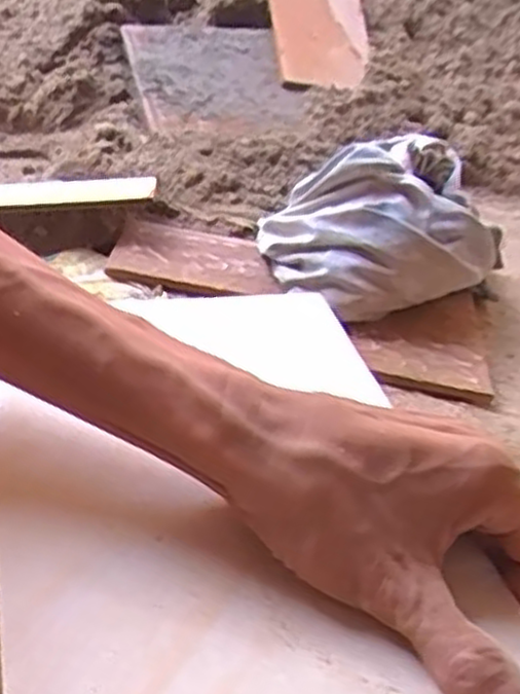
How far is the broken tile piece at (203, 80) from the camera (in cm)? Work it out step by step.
Endpoints: (138, 93), (306, 94)
Real size ≈ 18.1 cm
Size in the image = √((306 − 138)² + (94 − 93)²) = 168 px
Focal length ≈ 790 px
Depth = focal length × real size ÷ size in the image = 790 × 18.1 ÷ 168 = 85.1 cm
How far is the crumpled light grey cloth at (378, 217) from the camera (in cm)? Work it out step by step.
Endpoints: (271, 273), (462, 165)
Real size ≈ 17.1 cm
Size in the image = √((462 − 271)² + (273 − 165)²) = 219 px
Depth = focal length × real size ÷ size in the image = 790 × 17.1 ÷ 219 = 61.7 cm
